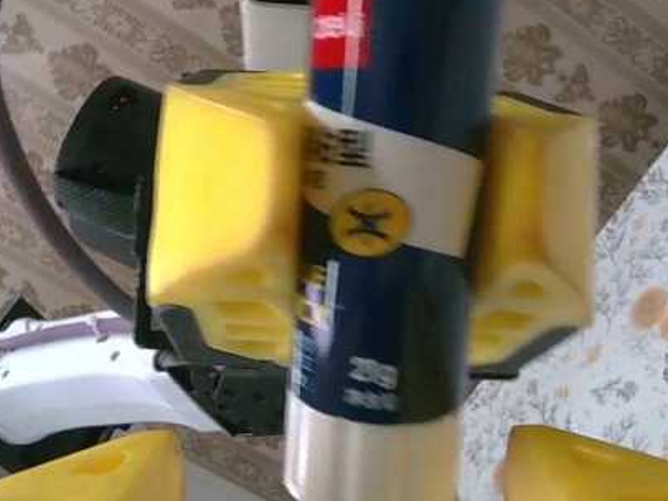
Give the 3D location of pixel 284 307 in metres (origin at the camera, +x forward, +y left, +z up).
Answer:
(0.093, 0.007, -0.008)

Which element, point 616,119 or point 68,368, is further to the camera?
point 616,119

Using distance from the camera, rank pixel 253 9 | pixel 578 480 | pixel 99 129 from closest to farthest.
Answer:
pixel 578 480 → pixel 253 9 → pixel 99 129

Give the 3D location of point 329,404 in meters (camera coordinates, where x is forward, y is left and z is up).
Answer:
(0.084, 0.001, -0.020)

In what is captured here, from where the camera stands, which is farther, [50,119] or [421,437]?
[50,119]

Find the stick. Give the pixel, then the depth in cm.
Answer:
(390, 196), 7.5 cm

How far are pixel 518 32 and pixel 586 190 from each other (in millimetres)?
660

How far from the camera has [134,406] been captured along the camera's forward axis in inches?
12.71

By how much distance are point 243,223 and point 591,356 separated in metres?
0.576

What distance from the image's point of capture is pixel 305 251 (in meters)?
0.081

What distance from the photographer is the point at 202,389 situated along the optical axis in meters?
0.282

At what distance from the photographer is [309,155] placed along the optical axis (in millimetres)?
79

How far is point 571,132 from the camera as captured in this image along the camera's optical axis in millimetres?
82

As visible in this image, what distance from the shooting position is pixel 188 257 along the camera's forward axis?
88 mm

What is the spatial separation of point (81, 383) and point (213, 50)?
0.456 meters

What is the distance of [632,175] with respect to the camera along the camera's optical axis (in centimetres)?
73.9

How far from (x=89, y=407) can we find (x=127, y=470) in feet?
0.952

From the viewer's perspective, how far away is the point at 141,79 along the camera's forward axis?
69.9 centimetres
